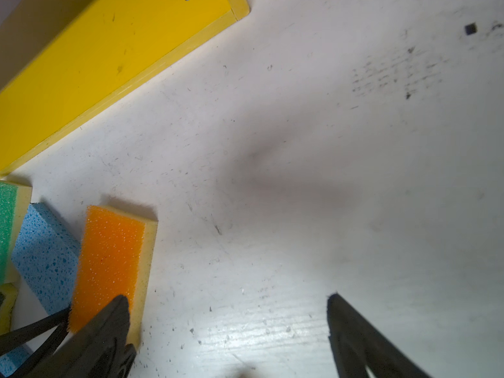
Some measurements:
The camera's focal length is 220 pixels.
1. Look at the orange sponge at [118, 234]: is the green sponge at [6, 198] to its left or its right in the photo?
left
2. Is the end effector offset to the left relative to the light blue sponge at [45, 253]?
no
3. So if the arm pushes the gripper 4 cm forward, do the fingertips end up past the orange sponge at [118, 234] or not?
no
